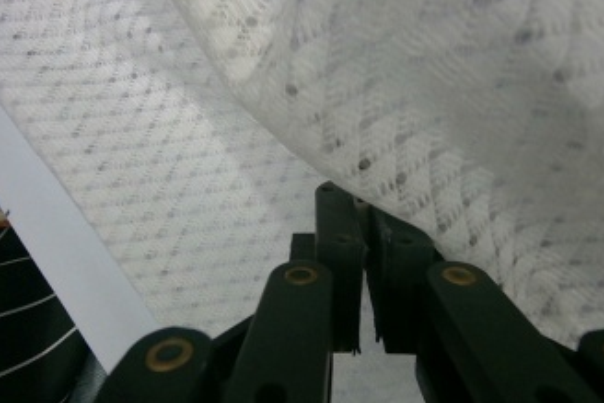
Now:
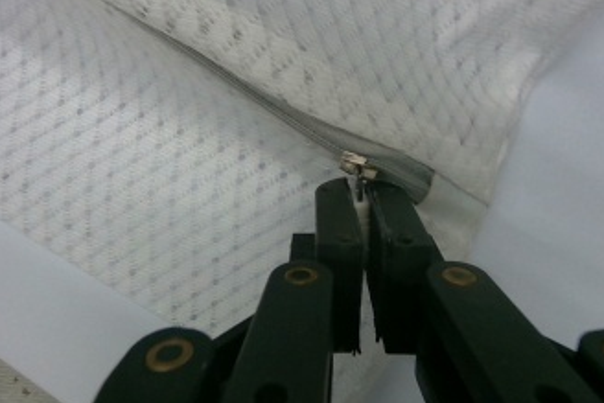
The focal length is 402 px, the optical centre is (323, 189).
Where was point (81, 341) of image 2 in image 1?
out of view
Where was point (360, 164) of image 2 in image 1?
moved
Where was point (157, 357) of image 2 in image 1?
on the gripper
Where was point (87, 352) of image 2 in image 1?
out of view
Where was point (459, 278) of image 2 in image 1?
on the gripper
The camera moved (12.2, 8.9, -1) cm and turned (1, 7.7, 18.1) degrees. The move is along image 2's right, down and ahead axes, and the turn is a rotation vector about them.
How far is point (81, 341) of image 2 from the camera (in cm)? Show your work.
In image 1: out of view, so can't triangulate
Depth: about 13.1 cm
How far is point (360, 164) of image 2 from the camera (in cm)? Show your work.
In image 1: it moved, so can't triangulate
Depth: about 10.2 cm
